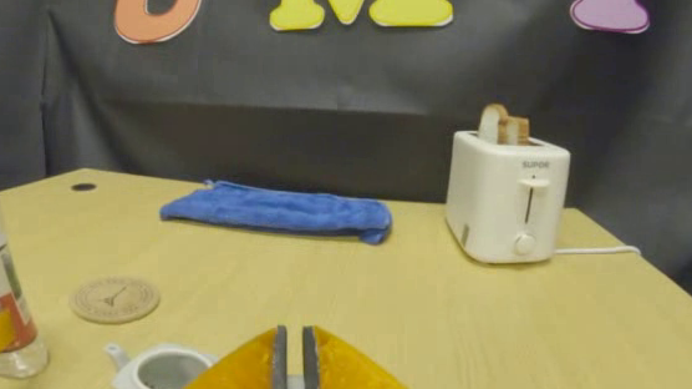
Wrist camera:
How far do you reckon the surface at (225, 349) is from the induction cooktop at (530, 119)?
The camera can't see the induction cooktop from here.
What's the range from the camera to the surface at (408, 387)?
Approx. 258 mm.
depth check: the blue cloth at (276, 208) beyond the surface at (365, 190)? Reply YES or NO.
NO.
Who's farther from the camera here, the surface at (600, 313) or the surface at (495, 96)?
The surface at (495, 96).
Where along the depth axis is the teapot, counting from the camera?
Approx. 190 mm.
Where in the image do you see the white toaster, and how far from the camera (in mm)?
(508, 198), 435 mm
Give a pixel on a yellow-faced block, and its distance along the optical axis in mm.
This photo doesn't show any yellow-faced block.
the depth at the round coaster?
Approx. 331 mm.
